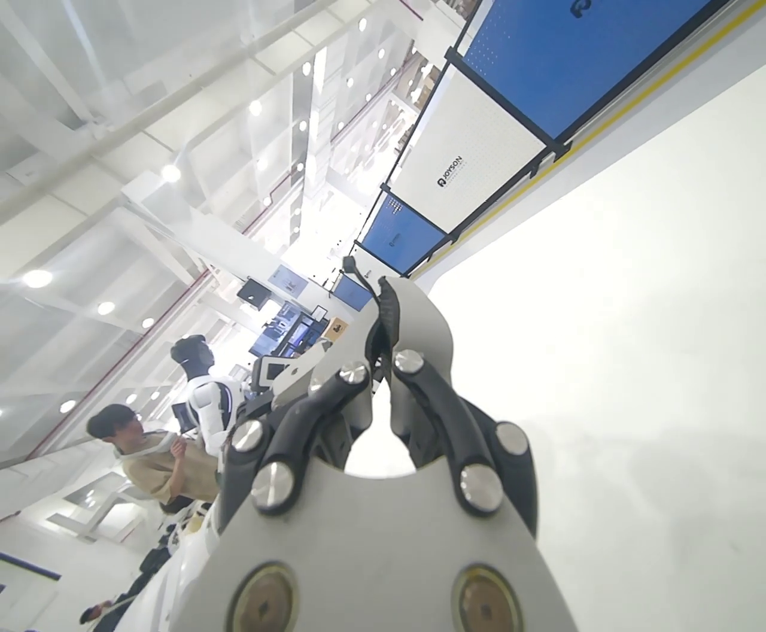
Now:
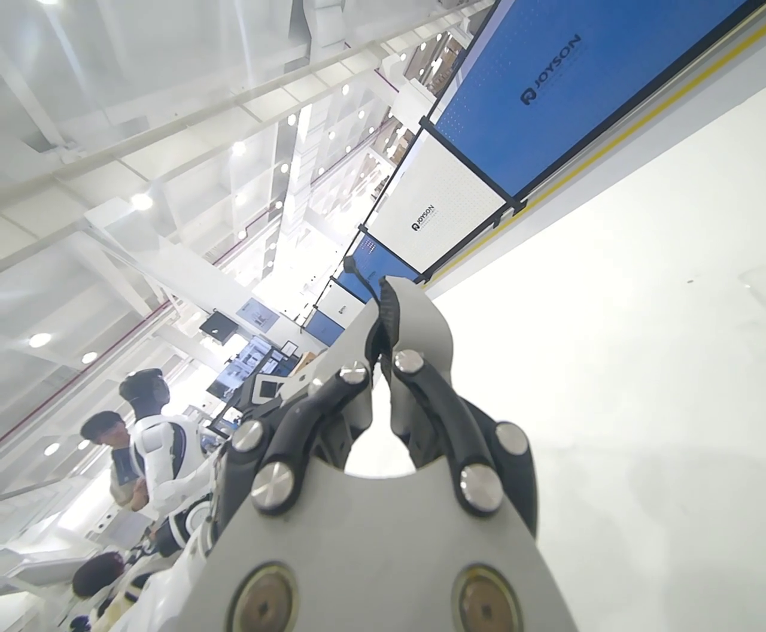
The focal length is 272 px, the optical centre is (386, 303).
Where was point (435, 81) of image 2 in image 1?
[464, 2]
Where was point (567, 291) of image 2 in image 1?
[606, 258]
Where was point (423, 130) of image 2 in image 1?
[450, 65]
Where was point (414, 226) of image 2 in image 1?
[440, 182]
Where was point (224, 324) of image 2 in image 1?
[258, 290]
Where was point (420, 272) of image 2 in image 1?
[447, 231]
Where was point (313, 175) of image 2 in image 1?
[332, 130]
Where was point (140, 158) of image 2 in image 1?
[163, 127]
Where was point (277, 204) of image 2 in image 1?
[299, 167]
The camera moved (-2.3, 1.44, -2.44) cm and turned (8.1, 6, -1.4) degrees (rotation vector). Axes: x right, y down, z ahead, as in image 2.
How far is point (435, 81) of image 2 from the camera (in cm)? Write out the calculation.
In image 1: (464, 2)
Lens distortion: small
With the camera's turn undone = (464, 2) rotated by (-8.1, -6, 1.4) degrees = (432, 83)
Shift in x = 432 - 435 = -3 px, too small to triangulate
Estimated depth: about 809.1 cm
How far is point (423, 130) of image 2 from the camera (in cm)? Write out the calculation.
In image 1: (450, 65)
Lens distortion: small
With the camera's turn undone = (450, 65) rotated by (-8.1, -6, 1.4) degrees = (420, 130)
Shift in x = 420 - 423 = -3 px, too small to triangulate
Estimated depth: about 216.2 cm
